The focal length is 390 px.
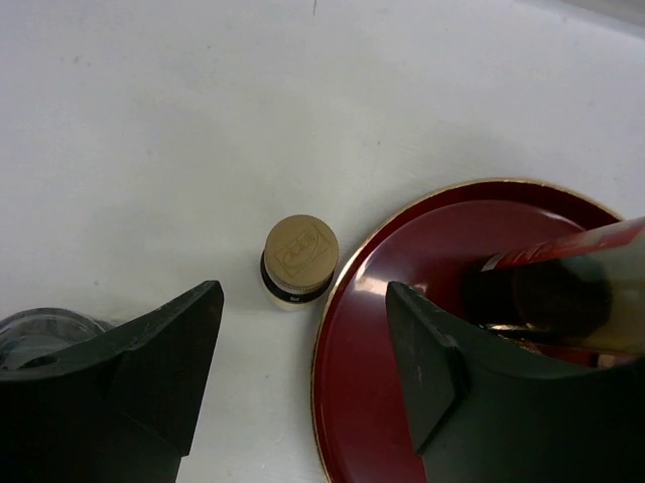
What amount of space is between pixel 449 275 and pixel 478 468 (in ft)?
0.784

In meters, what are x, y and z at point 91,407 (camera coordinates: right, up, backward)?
(-0.037, -0.026, -0.064)

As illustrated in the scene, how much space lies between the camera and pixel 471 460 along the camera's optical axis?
0.074 m

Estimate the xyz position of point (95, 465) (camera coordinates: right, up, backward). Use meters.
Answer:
(-0.040, -0.039, -0.070)

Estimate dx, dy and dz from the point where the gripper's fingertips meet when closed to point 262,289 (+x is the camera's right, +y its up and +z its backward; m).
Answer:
(-0.034, -0.014, -0.141)

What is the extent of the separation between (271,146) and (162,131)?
0.278 feet

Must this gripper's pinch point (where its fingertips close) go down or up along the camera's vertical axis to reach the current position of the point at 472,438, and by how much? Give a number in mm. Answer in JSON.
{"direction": "down", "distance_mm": 18}

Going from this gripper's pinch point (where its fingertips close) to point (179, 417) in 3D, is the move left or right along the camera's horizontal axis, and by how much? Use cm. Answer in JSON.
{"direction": "left", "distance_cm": 3.2}

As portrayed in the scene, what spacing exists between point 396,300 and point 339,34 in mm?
279

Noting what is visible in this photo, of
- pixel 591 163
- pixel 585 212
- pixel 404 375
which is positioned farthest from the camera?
pixel 591 163

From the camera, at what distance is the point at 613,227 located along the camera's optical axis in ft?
0.586

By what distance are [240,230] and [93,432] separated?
23.5cm

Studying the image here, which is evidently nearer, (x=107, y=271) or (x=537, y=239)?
(x=107, y=271)

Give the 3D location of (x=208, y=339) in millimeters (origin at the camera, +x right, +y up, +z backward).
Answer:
(-36, -31, -131)

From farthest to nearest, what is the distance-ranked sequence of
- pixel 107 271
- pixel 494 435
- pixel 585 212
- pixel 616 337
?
1. pixel 585 212
2. pixel 107 271
3. pixel 616 337
4. pixel 494 435

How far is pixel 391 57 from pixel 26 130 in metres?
0.293

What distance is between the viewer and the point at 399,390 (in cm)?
28.5

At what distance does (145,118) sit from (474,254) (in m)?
0.276

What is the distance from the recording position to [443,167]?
0.318 m

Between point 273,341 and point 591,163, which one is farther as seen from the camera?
point 591,163

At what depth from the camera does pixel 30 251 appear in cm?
28.0

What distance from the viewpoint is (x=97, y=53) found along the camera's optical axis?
12.11 inches

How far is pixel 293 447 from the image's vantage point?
0.276 meters

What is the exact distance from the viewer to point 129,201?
29.2 cm

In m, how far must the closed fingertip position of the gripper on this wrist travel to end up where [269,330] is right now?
0.147

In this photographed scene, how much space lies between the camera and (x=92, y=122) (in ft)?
0.980

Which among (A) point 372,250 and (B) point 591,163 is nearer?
(A) point 372,250
